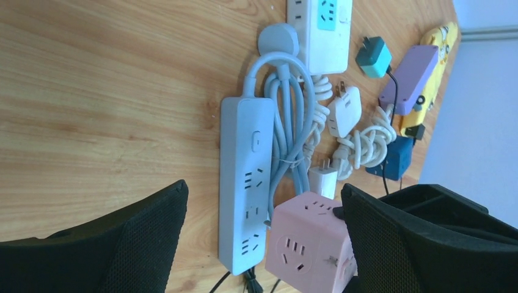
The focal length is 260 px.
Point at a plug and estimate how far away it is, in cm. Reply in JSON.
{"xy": [374, 56], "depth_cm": 36.1}
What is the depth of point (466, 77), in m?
0.795
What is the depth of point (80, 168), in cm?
16.9
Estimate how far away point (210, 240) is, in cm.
26.2
